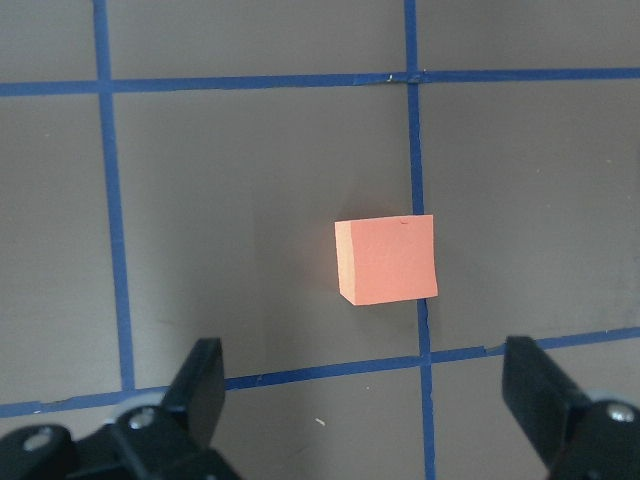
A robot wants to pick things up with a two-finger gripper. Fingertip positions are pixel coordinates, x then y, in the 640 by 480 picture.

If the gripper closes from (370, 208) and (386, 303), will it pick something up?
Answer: Yes

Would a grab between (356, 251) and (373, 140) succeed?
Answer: No

